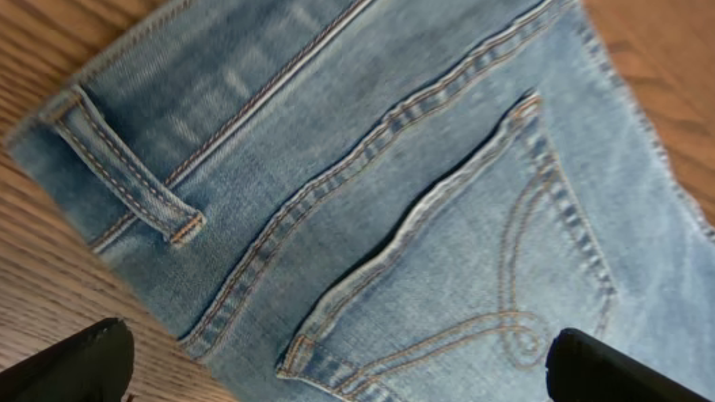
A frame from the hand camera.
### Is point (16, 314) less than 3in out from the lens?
No.

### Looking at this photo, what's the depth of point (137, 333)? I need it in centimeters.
15.8cm.

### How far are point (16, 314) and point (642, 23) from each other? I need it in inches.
12.1in.

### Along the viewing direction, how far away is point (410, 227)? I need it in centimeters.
17.4cm.

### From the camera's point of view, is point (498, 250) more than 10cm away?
Yes.

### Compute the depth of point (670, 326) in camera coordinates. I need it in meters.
0.261m.

